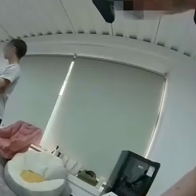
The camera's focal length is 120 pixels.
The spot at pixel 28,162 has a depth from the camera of 4.7 ft.
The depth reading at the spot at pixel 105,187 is 4.8 ft.
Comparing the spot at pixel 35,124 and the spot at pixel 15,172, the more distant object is the spot at pixel 35,124.
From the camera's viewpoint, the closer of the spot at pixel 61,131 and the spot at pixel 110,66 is the spot at pixel 61,131.
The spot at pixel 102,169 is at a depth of 6.1 ft.
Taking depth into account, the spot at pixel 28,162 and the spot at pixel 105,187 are 3.9 ft apart.
